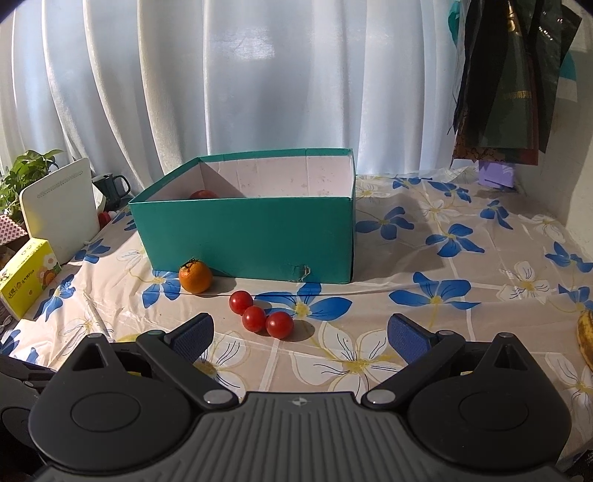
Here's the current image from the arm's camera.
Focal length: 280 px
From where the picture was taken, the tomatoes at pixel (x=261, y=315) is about 0.261m away.
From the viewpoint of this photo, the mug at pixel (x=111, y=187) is 0.589m away.
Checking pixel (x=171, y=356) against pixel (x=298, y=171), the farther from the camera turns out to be pixel (x=298, y=171).
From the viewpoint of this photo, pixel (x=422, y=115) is 0.515m away.
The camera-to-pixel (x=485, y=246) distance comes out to 0.352m.
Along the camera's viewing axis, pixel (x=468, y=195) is 0.510m out.
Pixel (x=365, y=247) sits 0.372m from the camera.
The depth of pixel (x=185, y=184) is 0.442m.
